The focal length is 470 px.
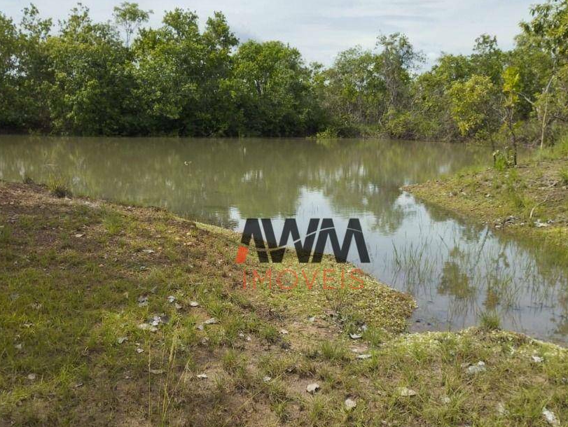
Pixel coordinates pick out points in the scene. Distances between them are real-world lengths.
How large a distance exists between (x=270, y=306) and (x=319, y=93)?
3829 cm

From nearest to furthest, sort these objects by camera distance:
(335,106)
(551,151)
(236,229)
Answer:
1. (236,229)
2. (551,151)
3. (335,106)

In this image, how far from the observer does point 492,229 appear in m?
9.03

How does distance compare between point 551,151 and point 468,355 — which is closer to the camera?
point 468,355

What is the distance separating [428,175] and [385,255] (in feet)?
33.5

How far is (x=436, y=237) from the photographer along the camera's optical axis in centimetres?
847

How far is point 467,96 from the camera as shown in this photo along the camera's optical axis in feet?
43.5

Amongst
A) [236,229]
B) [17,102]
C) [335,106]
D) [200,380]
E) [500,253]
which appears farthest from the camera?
[335,106]

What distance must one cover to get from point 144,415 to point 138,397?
0.19 meters

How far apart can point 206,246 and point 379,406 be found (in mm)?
3783

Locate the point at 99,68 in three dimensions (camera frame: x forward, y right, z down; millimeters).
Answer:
(29628, -11370, -8957)

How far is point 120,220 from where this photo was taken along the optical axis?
708 cm

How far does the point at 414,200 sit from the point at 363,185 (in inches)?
95.2

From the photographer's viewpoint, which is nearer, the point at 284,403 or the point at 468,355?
the point at 284,403

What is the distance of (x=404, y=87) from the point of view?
41.7 metres

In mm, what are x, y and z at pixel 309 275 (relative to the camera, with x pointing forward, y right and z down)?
(6027, 324, 794)

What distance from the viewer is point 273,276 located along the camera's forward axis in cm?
585

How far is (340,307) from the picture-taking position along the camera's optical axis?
4.97m

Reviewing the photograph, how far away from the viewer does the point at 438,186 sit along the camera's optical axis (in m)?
13.3

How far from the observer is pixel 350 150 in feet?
90.1

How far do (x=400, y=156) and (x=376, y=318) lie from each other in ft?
66.4

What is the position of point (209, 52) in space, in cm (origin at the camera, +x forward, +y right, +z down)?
(3280, -511, -1100)

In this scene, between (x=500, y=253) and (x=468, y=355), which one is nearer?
(x=468, y=355)
